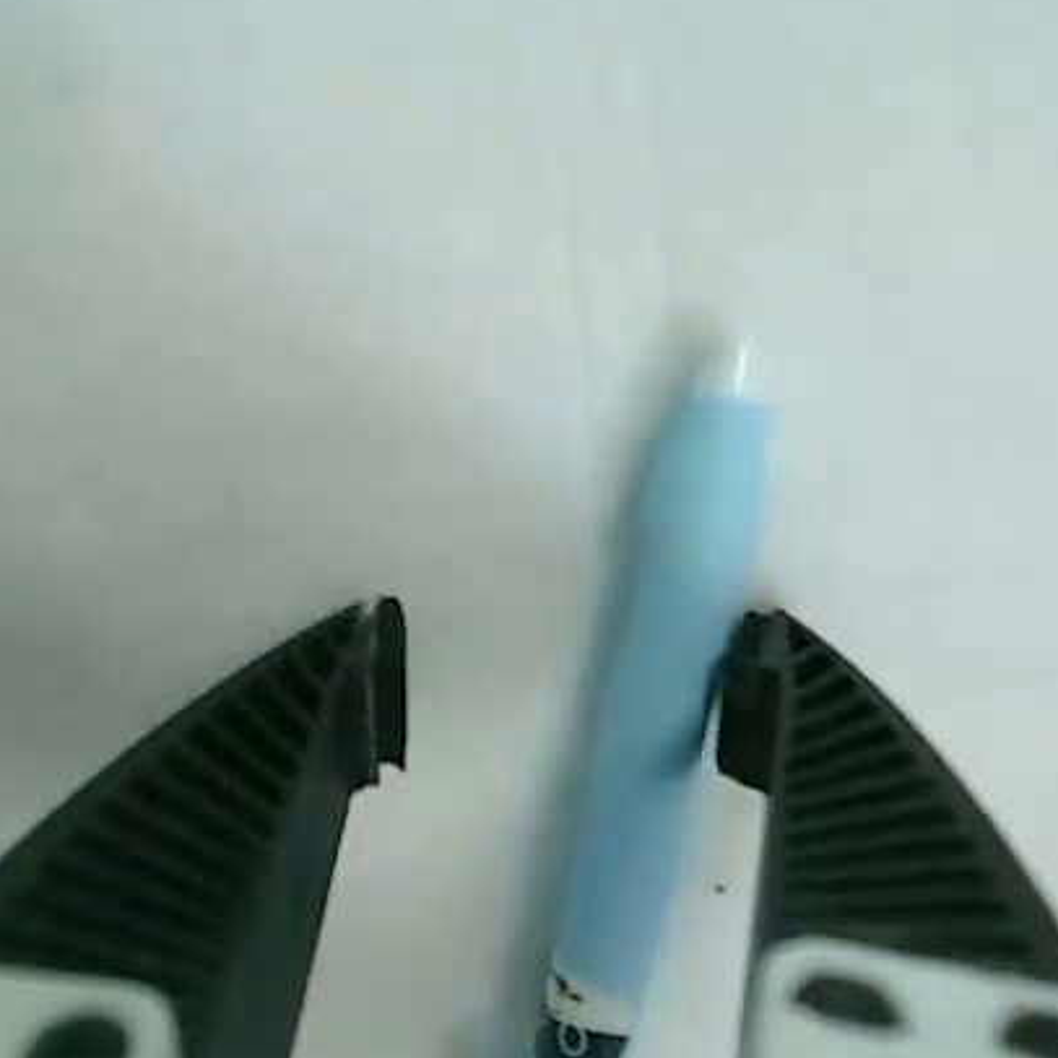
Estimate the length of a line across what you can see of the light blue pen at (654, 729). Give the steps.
Physical size ≈ 1.2 cm
Edges: (599, 718), (703, 740)
Size in the image = √((703 - 599)² + (740 - 718)²) = 106 px
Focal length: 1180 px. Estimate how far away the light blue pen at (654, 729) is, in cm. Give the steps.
Depth = focal length · physical size / size in the image = 1180 · 1.2 / 106 = 13.4 cm
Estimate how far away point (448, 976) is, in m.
0.15
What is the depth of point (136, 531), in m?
0.13
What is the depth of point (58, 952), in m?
0.09
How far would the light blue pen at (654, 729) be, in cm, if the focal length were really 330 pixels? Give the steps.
Depth = focal length · physical size / size in the image = 330 · 1.2 / 106 = 3.7 cm
